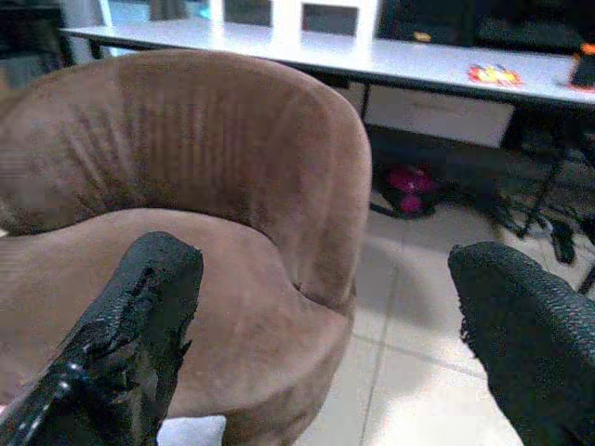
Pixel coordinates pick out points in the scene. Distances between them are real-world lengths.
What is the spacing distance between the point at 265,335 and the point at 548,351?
23.77 inches

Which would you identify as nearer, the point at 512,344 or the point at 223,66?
the point at 512,344

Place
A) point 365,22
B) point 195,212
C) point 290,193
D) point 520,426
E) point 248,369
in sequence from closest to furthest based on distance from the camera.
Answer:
point 520,426 → point 248,369 → point 290,193 → point 195,212 → point 365,22

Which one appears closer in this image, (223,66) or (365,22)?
(223,66)

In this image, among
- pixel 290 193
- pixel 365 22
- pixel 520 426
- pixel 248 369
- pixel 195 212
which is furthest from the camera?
pixel 365 22

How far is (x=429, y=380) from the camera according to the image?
3.368 feet

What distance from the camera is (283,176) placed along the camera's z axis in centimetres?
78.7

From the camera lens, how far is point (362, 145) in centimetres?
70.2

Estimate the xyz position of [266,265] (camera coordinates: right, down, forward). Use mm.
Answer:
(-67, 95, 794)

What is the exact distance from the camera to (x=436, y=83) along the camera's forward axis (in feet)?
2.794

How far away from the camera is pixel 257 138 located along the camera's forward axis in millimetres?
837

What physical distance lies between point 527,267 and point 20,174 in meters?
0.947

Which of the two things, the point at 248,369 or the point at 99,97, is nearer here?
the point at 248,369

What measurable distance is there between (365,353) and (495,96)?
756 mm

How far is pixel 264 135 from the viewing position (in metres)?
0.829

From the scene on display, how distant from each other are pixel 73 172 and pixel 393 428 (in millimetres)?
964

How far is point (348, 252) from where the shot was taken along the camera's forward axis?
64.1cm

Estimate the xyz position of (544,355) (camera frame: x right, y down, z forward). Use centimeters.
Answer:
(4.6, 2.5, 7.0)

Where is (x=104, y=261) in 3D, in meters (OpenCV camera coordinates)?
(-0.376, 0.081, 0.731)

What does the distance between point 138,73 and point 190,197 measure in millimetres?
315

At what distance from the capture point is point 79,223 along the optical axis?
88.2 centimetres

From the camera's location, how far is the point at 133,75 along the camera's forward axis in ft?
2.904

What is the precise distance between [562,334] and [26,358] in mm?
711
